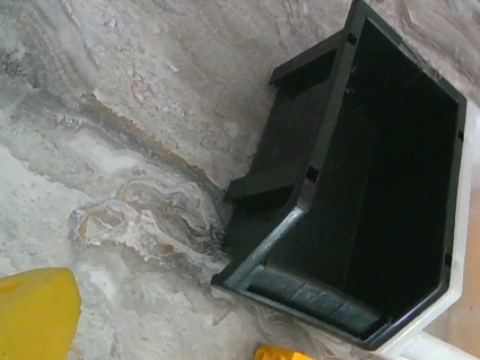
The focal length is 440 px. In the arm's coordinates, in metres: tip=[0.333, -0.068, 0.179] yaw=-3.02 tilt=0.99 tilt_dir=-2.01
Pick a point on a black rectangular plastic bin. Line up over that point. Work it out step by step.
Black rectangular plastic bin: pixel (338, 238)
Where the gripper would land: (86, 287)
Gap right in the picture ~ 0.165 m
Gap up in the picture ~ 0.034 m
Picture right, in the arm's axes = (cos(yaw), sin(yaw)) = (cos(-3.02), sin(-3.02)) = (-0.993, -0.121)
Picture up, in the arm's axes = (-sin(yaw), cos(yaw)) = (0.121, -0.993)
Move = gap right * picture right + gap up * picture up = 0.165 * (-0.993, -0.121) + 0.034 * (0.121, -0.993) = (-0.160, -0.054) m
New position = tip + move = (0.333, -0.068) + (-0.160, -0.054) = (0.173, -0.122) m
Length of the move = sqrt((-0.160)**2 + (-0.054)**2) = 0.169 m
Lined up already (within 0.02 m)? 0.169 >= 0.02, so no
